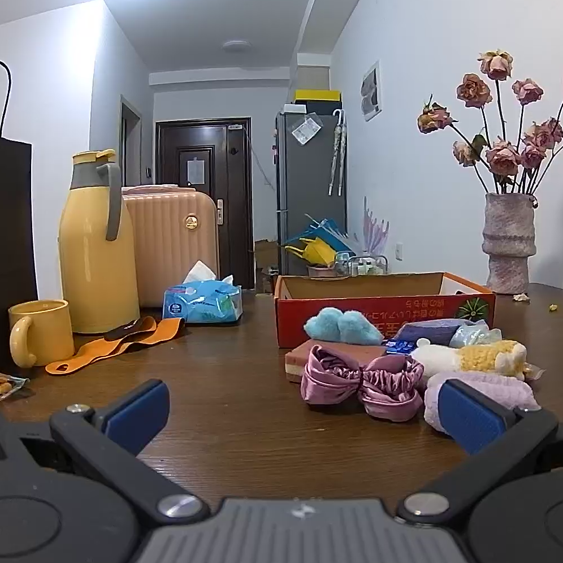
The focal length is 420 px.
Which would a vertical shutter slit moving right-to-left across the frame expose first, the blue tissue pack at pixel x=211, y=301 or the yellow thermos jug?
The blue tissue pack.

If a robot cleared objects in order of distance from the camera, nearest first, would the blue tissue pack be cleared before the yellow mug?
No.

If this photo were converted to a disparity image with closer points shown lighter, which would be lighter, the blue tissue pack or the yellow mug?
The yellow mug.

If a robot wrongly reported which side of the blue tissue pack the purple soft pouch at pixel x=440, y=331 is on, what did it report, left or right?
Left.

Gust hitting the yellow thermos jug on its outward-facing side: would it move left or right in the photo?
Right.

If you kept only the pixel columns with index above width / 2, would the yellow mug still be visible?
No.

